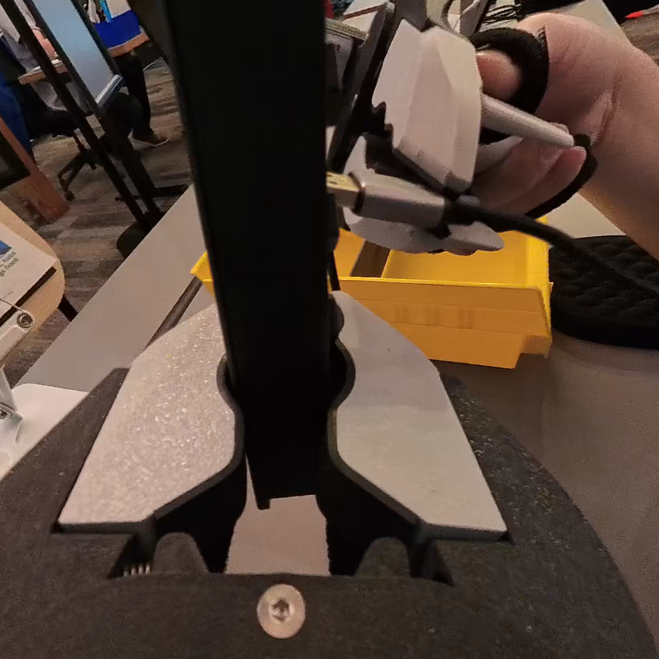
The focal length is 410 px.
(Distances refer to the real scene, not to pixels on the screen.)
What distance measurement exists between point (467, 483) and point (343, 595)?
0.031 metres

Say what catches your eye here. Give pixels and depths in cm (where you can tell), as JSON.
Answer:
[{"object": "black cable", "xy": [588, 256]}, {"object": "silver USB plug", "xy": [389, 201], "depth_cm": 9.8}, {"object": "long black USB hub", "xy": [248, 104], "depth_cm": 5.4}, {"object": "yellow bin", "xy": [457, 298], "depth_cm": 29.9}]

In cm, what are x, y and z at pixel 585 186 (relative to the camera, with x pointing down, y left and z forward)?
(-8.1, -14.1, 24.5)

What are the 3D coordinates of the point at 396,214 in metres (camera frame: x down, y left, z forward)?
(-0.028, -0.015, 0.101)

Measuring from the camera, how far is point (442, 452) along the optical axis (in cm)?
7.8

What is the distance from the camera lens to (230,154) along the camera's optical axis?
5.8 cm

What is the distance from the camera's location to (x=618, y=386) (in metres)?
0.329

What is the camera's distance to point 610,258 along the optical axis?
1.293 ft

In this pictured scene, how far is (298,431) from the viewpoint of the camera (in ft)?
0.309

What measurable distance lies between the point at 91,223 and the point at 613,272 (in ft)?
9.340

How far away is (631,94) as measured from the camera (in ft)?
0.674

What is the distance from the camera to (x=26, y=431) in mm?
395

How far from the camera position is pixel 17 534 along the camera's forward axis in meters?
0.056

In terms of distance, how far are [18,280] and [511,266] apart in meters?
0.457
